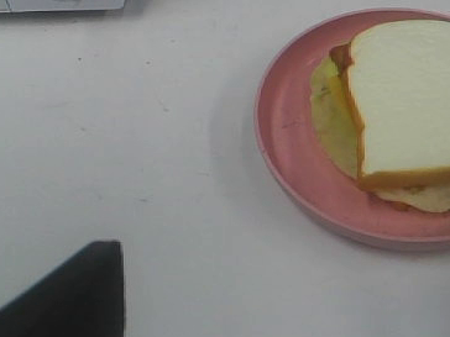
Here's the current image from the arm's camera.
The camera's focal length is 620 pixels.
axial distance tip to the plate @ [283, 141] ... 0.307 m
